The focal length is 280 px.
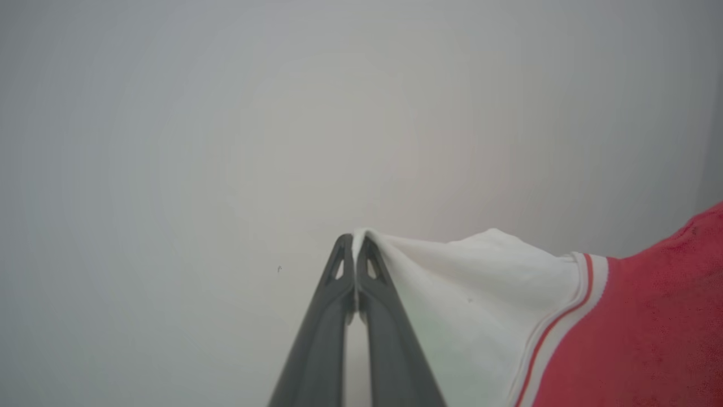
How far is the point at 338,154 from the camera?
1.362 ft

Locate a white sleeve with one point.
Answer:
(452,304)

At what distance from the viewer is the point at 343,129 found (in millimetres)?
416

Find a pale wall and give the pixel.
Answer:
(225, 142)
